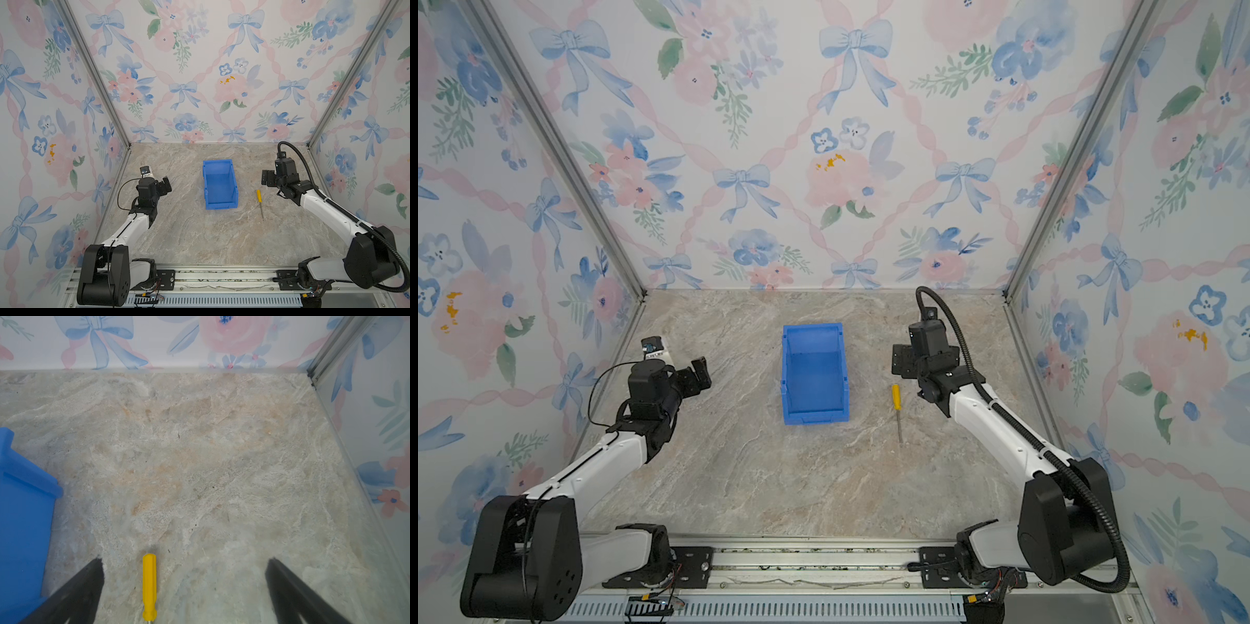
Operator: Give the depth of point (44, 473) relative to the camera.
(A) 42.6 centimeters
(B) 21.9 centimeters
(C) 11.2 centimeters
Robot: (B) 21.9 centimeters
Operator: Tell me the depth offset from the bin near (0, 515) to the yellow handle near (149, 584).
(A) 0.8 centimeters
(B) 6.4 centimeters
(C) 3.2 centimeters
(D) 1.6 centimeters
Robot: (B) 6.4 centimeters
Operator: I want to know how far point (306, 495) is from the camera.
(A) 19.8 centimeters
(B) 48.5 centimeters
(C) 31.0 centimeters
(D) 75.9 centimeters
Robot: (C) 31.0 centimeters
